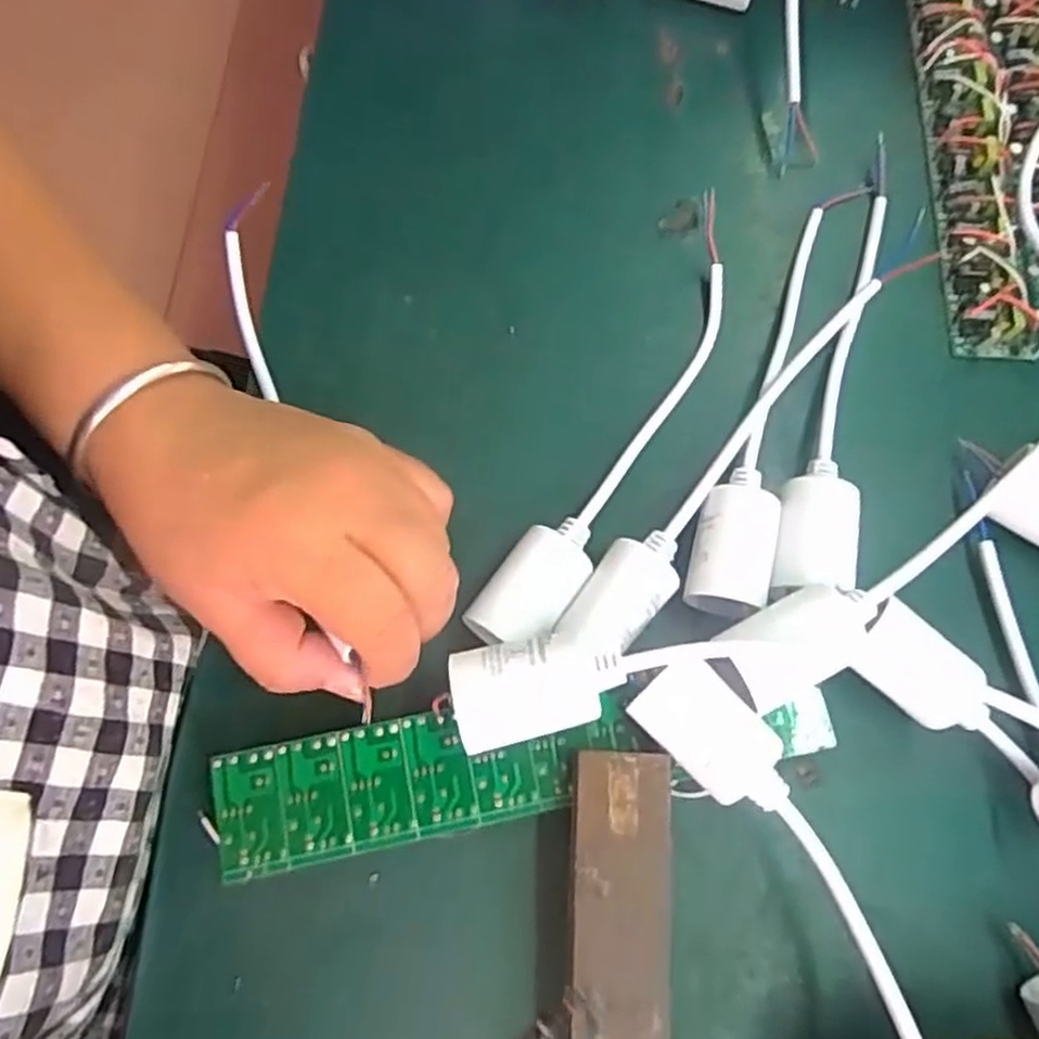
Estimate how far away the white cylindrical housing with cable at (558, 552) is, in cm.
30.7
